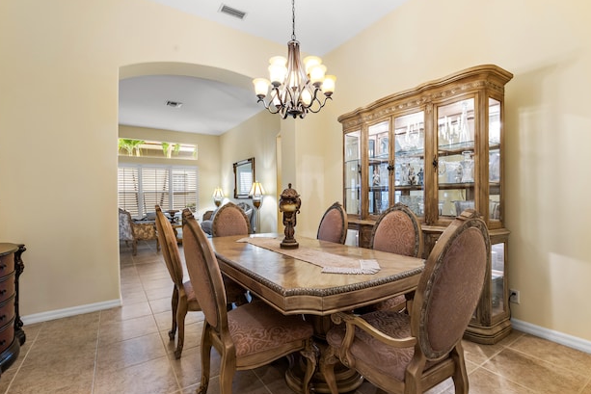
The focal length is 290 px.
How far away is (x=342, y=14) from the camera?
11.1 feet

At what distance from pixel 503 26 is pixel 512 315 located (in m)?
2.44

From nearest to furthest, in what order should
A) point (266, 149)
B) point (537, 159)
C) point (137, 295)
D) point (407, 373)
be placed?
point (407, 373)
point (537, 159)
point (137, 295)
point (266, 149)

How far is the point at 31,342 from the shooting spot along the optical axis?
2314mm

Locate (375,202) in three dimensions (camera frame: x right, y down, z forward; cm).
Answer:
(88, 6, 316)

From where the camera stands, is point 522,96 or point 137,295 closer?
point 522,96

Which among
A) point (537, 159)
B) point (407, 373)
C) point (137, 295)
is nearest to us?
point (407, 373)

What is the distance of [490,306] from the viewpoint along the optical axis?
7.29 feet

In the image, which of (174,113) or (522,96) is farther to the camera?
(174,113)

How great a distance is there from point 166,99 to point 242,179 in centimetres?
262

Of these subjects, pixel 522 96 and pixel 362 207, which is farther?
pixel 362 207

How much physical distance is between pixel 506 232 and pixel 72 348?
355cm

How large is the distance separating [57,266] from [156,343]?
139 centimetres

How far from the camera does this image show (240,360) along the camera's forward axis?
4.53 feet

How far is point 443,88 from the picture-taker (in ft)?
7.96

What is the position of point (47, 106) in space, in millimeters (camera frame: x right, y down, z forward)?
(-2350, -860, 2719)

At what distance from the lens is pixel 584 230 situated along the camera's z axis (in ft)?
6.84

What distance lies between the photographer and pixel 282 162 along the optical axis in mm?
4357

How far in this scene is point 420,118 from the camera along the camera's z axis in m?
2.67

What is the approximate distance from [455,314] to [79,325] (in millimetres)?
3074

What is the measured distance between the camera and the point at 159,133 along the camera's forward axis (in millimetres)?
8084

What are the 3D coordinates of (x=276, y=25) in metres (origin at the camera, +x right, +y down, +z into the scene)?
(-0.24, -2.13, 3.57)

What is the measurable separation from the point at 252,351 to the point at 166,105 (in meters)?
5.94
